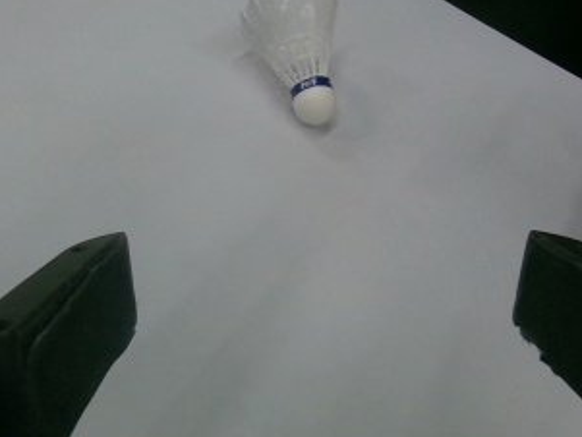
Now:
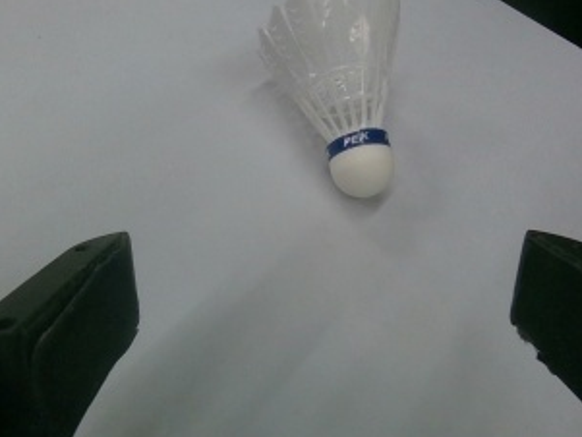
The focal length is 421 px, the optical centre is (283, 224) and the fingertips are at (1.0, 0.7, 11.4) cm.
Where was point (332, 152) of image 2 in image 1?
[294, 94]
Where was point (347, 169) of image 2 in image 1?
[303, 103]
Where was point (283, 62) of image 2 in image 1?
[257, 35]
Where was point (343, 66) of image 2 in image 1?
[298, 35]
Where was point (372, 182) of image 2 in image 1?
[321, 113]
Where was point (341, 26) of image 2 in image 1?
[295, 8]
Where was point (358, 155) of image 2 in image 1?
[310, 94]
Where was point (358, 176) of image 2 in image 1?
[311, 108]
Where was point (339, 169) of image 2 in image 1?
[298, 104]
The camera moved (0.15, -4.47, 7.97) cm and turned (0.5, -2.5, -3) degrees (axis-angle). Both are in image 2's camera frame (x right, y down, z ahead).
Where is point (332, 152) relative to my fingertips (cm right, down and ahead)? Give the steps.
Match in image 1: (294, 94)
Lens distortion: small
With the camera's turn undone = (294, 94) rotated by (-0.5, 2.5, 3) degrees = (319, 99)
Shift in y = 99 - 152 = -53 px
Pixels from centre = 99 - 224 = -125 px
Depth = (focal length * move down - pixels from centre * move ahead) / shift = (421 * (-4.47) - (-125) * 7.97) / (-53) = (-1881.87 - (-996.25)) / (-53) = -885.62 / (-53) = 16.7 cm
Right of the camera = (x - centre x) * depth / focal length = (332 - 283) * 16.7 / 421 = 1.9 cm
Down from the camera = (y - centre y) * depth / focal length = (152 - 224) * 16.7 / 421 = -2.9 cm
Offset = (right, down, depth) - fingertips = (1.9, -2.9, 16.7) - (1.0, 0.7, 11.4) = (0.9, -3.6, 5.3) cm
Is that point where the fingertips would close? no
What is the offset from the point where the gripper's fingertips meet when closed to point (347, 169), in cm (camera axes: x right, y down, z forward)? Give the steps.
Match in image 1: (303, 103)
Lens distortion: small
With the camera's turn undone = (303, 103) rotated by (-0.5, 2.5, 3) degrees = (328, 108)
Shift in y = 108 - 169 = -61 px
Pixels from centre = 108 - 224 = -116 px
Depth = (focal length * move down - pixels from centre * move ahead) / shift = (421 * (-4.47) - (-116) * 7.97) / (-61) = (-1881.87 - (-924.52)) / (-61) = -957.35 / (-61) = 15.7 cm
Right of the camera = (x - centre x) * depth / focal length = (347 - 283) * 15.7 / 421 = 2.4 cm
Down from the camera = (y - centre y) * depth / focal length = (169 - 224) * 15.7 / 421 = -2.1 cm
Offset = (right, down, depth) - fingertips = (2.4, -2.1, 15.7) - (1.0, 0.7, 11.4) = (1.4, -2.8, 4.3) cm
Is that point where the fingertips would close? no
